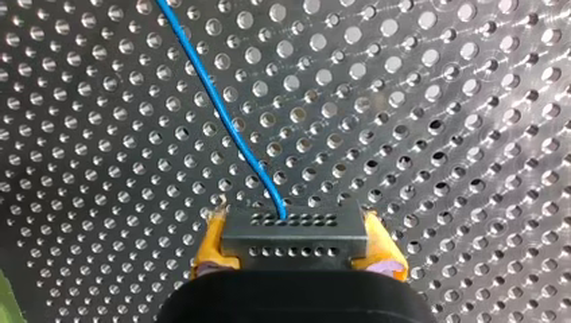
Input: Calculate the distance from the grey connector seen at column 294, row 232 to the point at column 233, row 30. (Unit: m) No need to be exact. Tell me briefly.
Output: 0.16m or so.
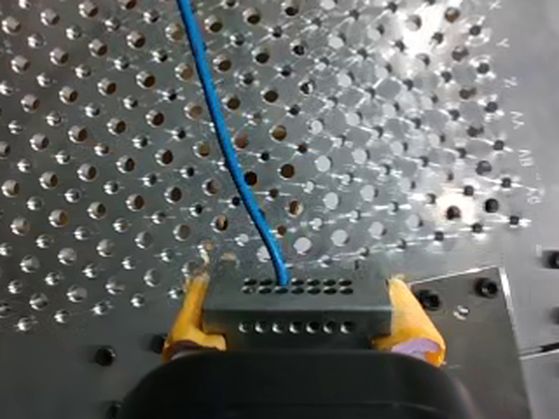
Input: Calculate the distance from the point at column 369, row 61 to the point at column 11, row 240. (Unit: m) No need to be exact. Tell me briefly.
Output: 0.21m or so.
